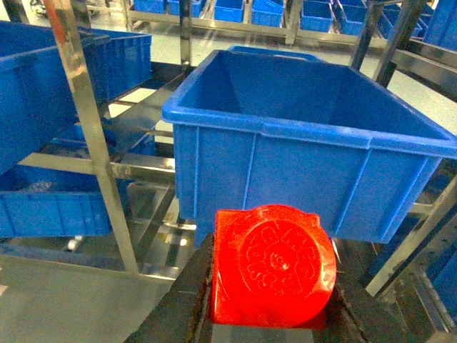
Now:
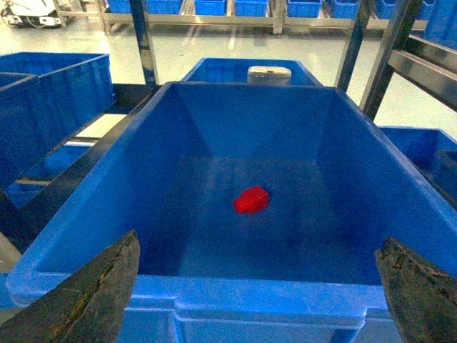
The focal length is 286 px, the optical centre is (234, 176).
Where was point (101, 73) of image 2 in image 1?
[144, 50]
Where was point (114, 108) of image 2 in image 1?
[149, 83]
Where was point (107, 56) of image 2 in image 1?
[150, 36]
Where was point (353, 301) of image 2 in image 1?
[365, 132]
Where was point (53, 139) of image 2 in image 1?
[110, 92]
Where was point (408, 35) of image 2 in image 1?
[409, 38]
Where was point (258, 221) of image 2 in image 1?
hidden
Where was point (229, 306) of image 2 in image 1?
[296, 126]
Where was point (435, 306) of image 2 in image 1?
on the gripper
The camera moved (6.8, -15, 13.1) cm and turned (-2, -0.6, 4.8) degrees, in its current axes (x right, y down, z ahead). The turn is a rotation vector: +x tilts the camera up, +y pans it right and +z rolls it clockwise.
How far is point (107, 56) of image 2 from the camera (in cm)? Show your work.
In image 1: (150, 36)
Lens distortion: small
Corrected for the turn = (150, 36) rotated by (2, 0.6, -4.8) degrees = (140, 31)
Disparity in x = 140 - 107 = 33 px
Pixels from centre = 140 - 234 = -94 px
Depth = (focal length * move right - pixels from centre * move ahead) / disparity = (286 * 6.8 - (-94) * 13.1) / 33 = (1944.8 - (-1231.4)) / 33 = 3176.2 / 33 = 96.2 cm
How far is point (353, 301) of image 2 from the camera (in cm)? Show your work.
In image 1: (365, 132)
Lens distortion: small
Corrected for the turn = (365, 132) rotated by (2, 0.6, -4.8) degrees = (365, 110)
Disparity in y = 110 - 301 = -191 px
Pixels from centre = 110 - 176 = -66 px
Depth = (focal length * move down - pixels from centre * move ahead) / disparity = (286 * (-15) - (-66) * 13.1) / (-191) = (-4290 - (-864.6)) / (-191) = -3425.4 / (-191) = 17.9 cm
